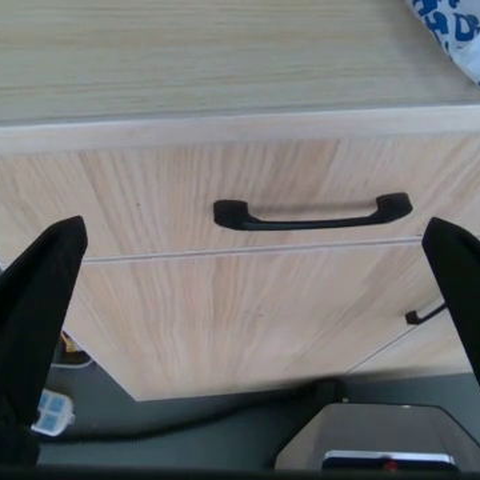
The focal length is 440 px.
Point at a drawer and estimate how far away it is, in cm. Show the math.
Location: (216, 324)
Edges: (71, 333), (403, 314)
Span in pixels = √((403 - 71)² + (333 - 314)²) = 333 px
Real span ≈ 36.9 cm
Depth = focal length × real span / span in pixels = 440 × 36.9 / 333 = 48.8 cm
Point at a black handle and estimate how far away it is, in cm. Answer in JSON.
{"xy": [234, 218], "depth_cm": 25.5}
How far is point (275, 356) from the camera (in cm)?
63.8
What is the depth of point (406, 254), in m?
0.349
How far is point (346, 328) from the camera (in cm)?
53.6
